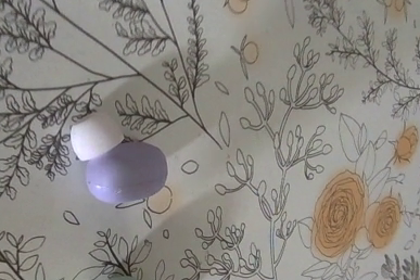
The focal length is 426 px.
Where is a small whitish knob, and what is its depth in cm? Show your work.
Pixel: (96, 135)
Opposite edges: (72, 149), (115, 122)
Size in the image = √((115 - 72)² + (149 - 122)²) = 51 px
True size ≈ 1.2 cm
Depth = focal length · true size / size in the image = 426 · 1.2 / 51 = 10.0 cm
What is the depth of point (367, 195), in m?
0.193
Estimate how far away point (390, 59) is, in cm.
18.1
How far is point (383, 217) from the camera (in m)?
0.205
